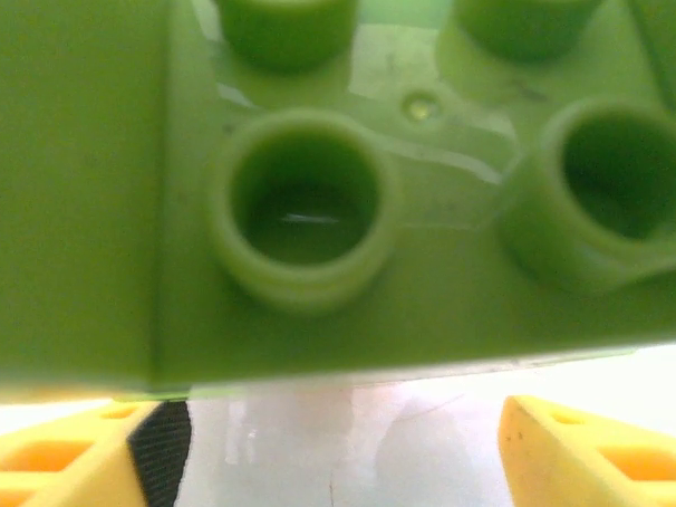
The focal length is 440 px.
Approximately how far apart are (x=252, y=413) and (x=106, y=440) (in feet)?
0.178

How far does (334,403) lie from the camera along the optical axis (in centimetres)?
12.2

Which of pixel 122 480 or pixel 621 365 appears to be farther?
pixel 621 365

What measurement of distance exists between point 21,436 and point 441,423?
0.098 m

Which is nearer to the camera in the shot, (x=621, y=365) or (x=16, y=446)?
(x=16, y=446)

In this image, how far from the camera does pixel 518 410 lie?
85mm

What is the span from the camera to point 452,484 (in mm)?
118

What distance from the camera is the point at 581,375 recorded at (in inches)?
5.13

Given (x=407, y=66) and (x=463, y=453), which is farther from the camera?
(x=463, y=453)

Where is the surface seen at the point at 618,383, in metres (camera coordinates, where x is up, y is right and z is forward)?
(-0.039, 0.085, 0.130)

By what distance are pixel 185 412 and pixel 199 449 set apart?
0.099 feet

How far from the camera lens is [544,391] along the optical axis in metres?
0.128

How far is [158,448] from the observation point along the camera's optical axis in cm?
8.0

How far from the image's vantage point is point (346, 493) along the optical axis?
0.378 ft

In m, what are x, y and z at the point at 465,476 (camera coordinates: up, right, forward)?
(-0.061, 0.035, 0.119)

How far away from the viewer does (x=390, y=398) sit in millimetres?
124

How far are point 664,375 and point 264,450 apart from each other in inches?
4.78

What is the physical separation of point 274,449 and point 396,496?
3.5 cm

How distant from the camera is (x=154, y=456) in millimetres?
78

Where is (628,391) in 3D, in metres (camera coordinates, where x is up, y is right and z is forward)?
(-0.041, 0.087, 0.130)
